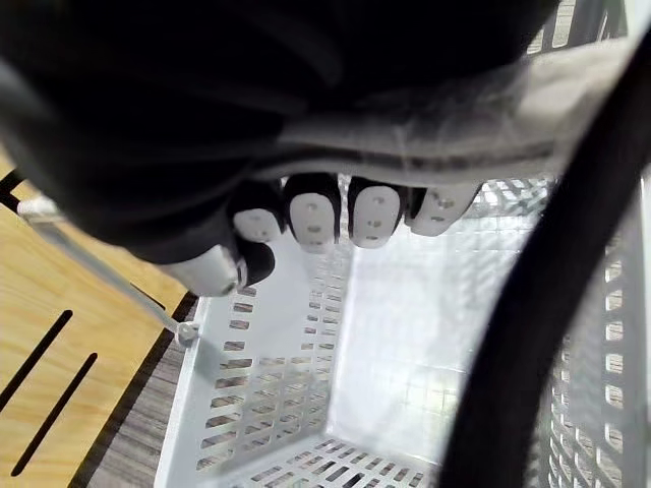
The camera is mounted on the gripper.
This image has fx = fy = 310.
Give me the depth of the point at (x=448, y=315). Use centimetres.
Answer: 31.1 centimetres
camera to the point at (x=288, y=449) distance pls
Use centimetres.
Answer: 28.0 centimetres
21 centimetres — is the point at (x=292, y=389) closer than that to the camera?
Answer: No
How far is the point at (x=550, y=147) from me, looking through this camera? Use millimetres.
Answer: 54 millimetres
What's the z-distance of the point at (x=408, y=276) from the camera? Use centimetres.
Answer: 35.4 centimetres
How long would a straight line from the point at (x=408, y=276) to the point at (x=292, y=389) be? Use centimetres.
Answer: 17.7 centimetres
